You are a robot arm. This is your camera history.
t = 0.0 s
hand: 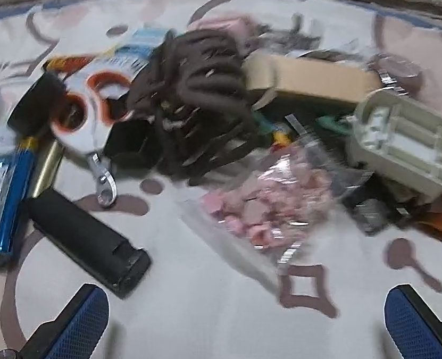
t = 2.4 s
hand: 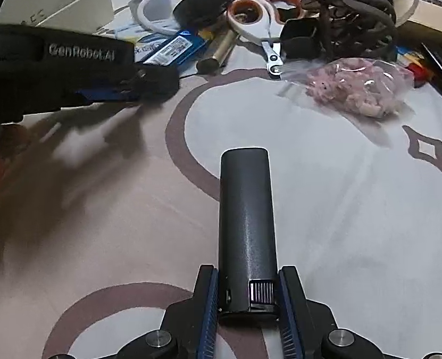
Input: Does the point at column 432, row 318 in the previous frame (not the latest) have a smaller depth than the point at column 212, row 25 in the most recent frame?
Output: Yes
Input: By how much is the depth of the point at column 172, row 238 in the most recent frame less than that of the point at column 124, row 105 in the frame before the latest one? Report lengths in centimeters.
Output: 6.0 cm
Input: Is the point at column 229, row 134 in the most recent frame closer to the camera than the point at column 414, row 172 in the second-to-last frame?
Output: No
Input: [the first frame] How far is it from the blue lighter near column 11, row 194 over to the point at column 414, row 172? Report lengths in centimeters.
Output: ~20.7 cm
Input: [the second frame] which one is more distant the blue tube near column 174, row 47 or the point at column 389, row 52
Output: The blue tube near column 174, row 47
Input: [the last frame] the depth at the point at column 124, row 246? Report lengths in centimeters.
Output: ~13.3 cm
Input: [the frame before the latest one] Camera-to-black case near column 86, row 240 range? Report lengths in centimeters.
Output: ~13.9 cm
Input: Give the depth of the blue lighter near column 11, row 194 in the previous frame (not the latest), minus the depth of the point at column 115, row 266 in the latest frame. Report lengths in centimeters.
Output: 2.6 cm
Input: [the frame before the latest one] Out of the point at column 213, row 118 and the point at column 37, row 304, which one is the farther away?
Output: The point at column 213, row 118
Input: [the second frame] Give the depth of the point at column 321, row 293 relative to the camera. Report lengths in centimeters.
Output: ~10.7 cm
